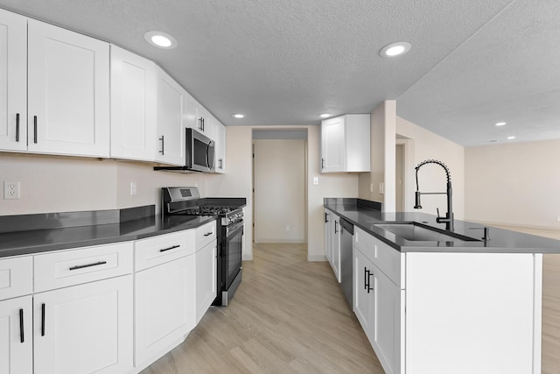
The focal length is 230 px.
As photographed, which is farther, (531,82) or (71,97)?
(531,82)

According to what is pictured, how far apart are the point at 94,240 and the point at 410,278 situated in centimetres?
169

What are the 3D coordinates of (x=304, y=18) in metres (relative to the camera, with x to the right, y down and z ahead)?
(0.14, -0.97, 1.31)

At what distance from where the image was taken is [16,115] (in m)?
1.27

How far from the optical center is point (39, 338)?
109cm

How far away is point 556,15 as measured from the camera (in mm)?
1493

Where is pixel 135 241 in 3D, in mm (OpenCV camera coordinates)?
(-878, 329, 1376)

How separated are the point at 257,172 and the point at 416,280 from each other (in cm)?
398

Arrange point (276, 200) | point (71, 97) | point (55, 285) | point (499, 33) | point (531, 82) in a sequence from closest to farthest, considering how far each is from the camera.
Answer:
point (55, 285) < point (71, 97) < point (499, 33) < point (531, 82) < point (276, 200)

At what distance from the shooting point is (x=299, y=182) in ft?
16.0

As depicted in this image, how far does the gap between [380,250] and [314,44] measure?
1434 mm

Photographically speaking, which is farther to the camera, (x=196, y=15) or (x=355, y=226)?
(x=355, y=226)

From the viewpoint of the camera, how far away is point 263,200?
16.0 ft

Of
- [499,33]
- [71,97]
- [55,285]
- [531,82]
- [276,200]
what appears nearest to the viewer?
[55,285]

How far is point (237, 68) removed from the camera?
1.88 m

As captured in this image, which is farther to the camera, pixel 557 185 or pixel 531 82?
pixel 557 185

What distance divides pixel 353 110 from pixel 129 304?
298 centimetres

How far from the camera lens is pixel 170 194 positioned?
2.45 meters

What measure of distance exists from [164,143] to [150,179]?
1.83ft

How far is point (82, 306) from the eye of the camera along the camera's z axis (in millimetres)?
1196

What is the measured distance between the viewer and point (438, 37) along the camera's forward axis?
1.46 meters

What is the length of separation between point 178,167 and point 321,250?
8.33 feet

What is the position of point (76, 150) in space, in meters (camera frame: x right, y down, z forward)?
(-1.30, -0.23, 1.45)
